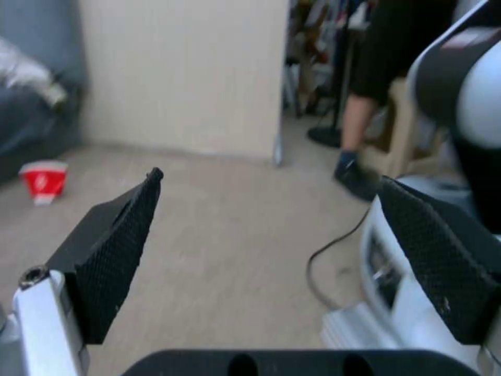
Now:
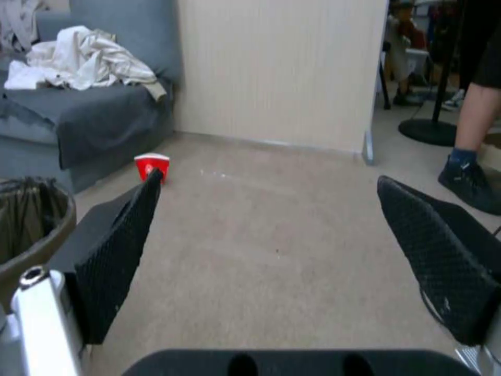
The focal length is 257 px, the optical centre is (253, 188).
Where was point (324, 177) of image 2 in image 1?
[236, 180]
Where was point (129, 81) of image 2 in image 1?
[14, 84]
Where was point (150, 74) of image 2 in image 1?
[43, 78]
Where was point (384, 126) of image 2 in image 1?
[294, 133]
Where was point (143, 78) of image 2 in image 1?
[33, 82]
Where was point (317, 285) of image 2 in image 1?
[218, 279]
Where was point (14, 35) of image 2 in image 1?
out of view
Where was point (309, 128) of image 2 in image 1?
[224, 134]
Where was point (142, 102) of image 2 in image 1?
[33, 108]
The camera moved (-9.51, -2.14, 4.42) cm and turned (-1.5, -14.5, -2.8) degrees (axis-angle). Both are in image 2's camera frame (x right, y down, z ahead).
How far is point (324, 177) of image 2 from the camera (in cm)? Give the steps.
Same point in image 1: (236, 180)
Lens distortion: small
Without the rotation = (236, 180) rotated by (1.5, 14.5, 2.8) degrees = (302, 174)
Disparity in x = 302 - 324 = -22 px
Pixels from centre = 302 - 253 = 49 px
Depth = (focal length * move right - pixels from centre * move ahead) / disparity = (257 * (-9.51) - 49 * 4.42) / (-22) = (-2444.07 - 216.58) / (-22) = -2660.65 / (-22) = 120.9 cm
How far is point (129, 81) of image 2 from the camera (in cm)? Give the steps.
Same point in image 1: (14, 84)
Lens distortion: small, but non-square pixels can throw off triangulation
Estimated depth ≈ 128.6 cm
